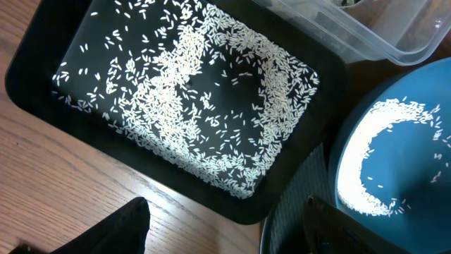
how much do we shift the wrist sideways to center the fingers on the large blue bowl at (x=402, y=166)
Measure in mm. Use signs: + is left. -> -203
Identify whether the shallow black tray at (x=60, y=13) is left or right of the gripper in the image. -> left
In the approach direction, what's the distance between the fingertips and the large blue bowl, in mm? -> 146
How far forward until the jaws are level with the shallow black tray, in mm? -> 166
gripper cam: up or down to line up with the shallow black tray? -> up
